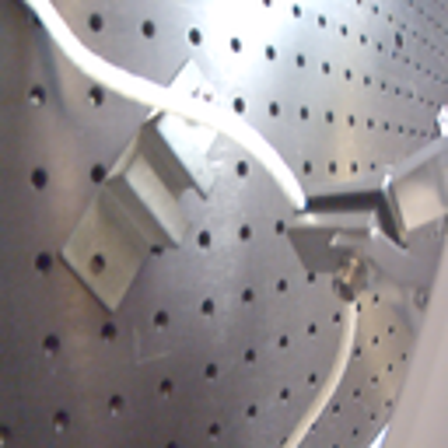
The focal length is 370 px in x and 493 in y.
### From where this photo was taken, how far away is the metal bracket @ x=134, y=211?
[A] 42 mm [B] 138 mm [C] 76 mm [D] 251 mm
[B]

